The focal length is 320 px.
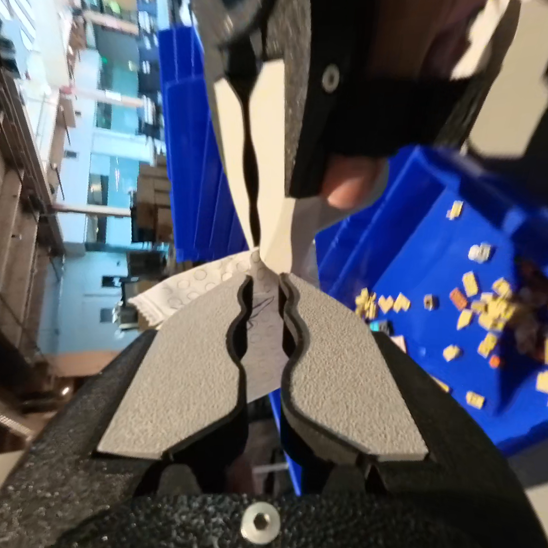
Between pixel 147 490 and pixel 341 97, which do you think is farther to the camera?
pixel 341 97

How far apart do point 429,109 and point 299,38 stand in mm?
49

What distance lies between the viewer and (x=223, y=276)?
0.485 ft

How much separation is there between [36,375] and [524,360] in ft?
20.177

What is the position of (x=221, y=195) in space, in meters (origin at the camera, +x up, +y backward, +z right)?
(0.111, -0.487, -0.079)

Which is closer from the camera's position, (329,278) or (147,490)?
(147,490)

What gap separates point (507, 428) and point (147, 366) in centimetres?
26.4

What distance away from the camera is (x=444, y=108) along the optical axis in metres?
0.109

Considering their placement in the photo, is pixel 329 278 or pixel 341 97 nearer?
pixel 341 97

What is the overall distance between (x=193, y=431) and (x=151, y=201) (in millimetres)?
2649

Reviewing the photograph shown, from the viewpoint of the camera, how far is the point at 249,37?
128 millimetres

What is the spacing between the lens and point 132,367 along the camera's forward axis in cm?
7.8

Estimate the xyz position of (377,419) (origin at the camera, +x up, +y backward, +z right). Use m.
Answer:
(-0.032, -0.067, 0.022)

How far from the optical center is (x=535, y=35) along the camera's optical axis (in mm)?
240

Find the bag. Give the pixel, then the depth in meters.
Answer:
(262,339), 0.153 meters

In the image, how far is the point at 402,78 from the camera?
108 mm

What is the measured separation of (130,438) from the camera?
61 mm

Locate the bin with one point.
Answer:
(422,177)

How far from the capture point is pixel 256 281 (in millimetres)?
149
